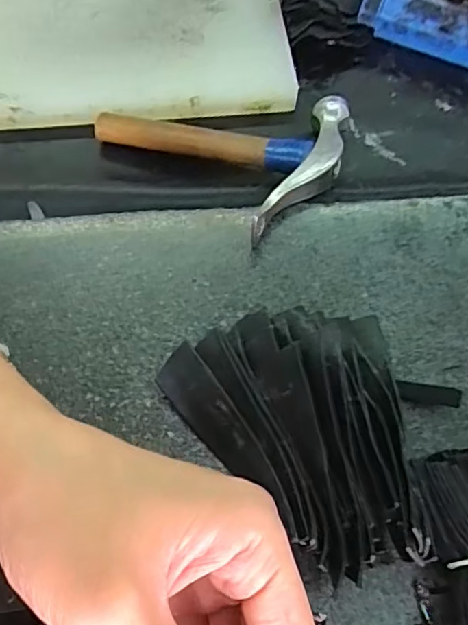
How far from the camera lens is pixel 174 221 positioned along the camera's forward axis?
363mm

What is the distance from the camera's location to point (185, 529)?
0.465ft

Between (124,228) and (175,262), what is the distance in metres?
0.04

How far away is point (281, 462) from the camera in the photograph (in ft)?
0.82

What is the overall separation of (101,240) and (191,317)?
81mm

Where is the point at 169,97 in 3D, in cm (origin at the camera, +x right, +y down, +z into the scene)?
(-5.0, -15.4, 42.0)

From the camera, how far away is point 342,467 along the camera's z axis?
0.24 metres

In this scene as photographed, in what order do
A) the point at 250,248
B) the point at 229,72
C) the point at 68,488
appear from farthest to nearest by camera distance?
the point at 229,72 → the point at 250,248 → the point at 68,488

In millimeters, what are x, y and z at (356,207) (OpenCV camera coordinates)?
(79, -65, 373)

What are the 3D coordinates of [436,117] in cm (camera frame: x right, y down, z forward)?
(15.1, -14.2, 44.2)

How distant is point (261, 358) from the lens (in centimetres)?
28.5

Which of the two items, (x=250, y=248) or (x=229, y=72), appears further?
(x=229, y=72)

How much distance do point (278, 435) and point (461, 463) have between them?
0.284ft

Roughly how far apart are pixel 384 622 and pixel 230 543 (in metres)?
0.15

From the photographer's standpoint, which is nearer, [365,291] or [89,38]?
[365,291]

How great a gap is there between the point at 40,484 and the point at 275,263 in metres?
0.23

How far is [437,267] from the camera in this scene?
349mm

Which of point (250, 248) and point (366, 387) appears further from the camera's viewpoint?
point (250, 248)

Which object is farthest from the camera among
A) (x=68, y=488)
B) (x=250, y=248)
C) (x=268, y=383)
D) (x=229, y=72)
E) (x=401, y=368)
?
(x=229, y=72)

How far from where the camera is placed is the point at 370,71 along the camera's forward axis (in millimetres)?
461

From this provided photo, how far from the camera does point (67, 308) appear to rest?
0.32 metres

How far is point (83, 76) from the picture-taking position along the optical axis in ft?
1.39

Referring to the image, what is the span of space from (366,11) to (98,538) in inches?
17.65
